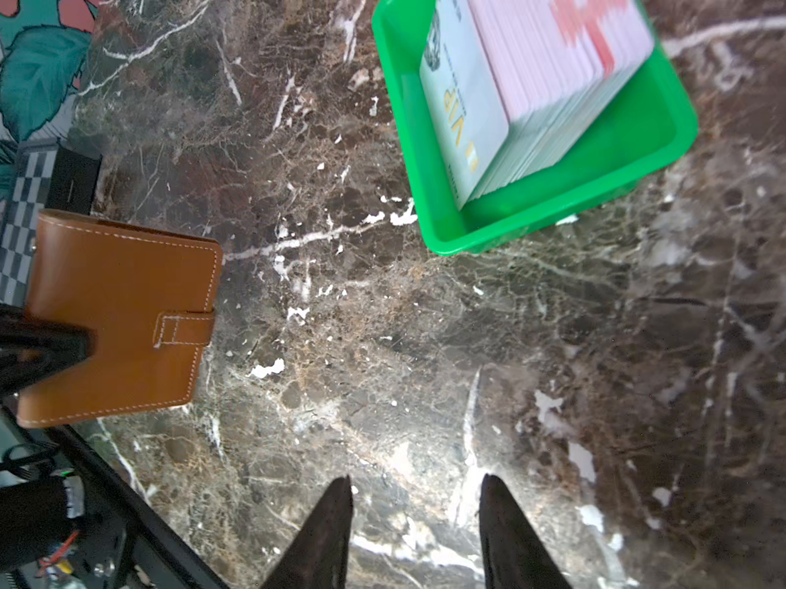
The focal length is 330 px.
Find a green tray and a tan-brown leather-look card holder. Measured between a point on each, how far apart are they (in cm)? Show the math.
Green tray: at (644, 131), depth: about 12.2 cm
Tan-brown leather-look card holder: at (123, 281), depth: about 17.1 cm
Gap across the image: about 24.0 cm
Depth gap = 17.1 - 12.2 = 4.9 cm
Straight-line distance = sqrt(gap across the image^2 + depth gap^2) = sqrt(24.0^2 + 4.9^2) = 24.5 cm
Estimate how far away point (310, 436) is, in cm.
20.5
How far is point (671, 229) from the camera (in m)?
0.135
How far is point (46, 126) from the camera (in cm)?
46.2
